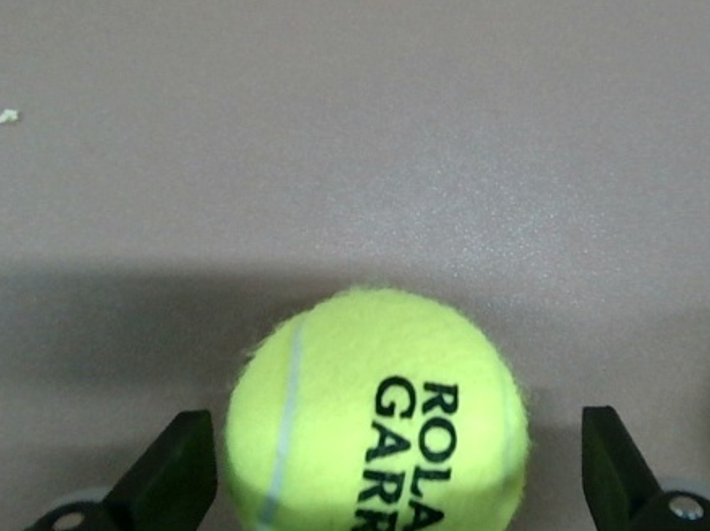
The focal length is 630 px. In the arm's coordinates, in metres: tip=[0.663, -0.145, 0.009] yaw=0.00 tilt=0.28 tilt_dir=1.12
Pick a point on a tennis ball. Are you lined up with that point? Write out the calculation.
Tennis ball: pixel (378, 424)
Spot straight below the gripper: (400, 429)
Error right in the picture ≈ -0.007 m
Error up in the picture ≈ 0.011 m
Picture right, in the arm's axes = (cos(yaw), sin(yaw)) = (cos(0.00), sin(0.00)) = (1.000, 0.000)
Picture up, in the arm's axes = (-sin(yaw), cos(yaw)) = (0.000, 1.000)
Move = error right × picture right + error up × picture up = -0.007 × (1.000, 0.000) + 0.011 × (0.000, 1.000) = (-0.007, 0.011) m
Target = tip + move = (0.663, -0.145) + (-0.007, 0.011) = (0.656, -0.134) m
Length of the move = √((-0.007)² + 0.011²) = 0.013 m
Lined up (within 0.02 m)? 0.013 < 0.02, so yes
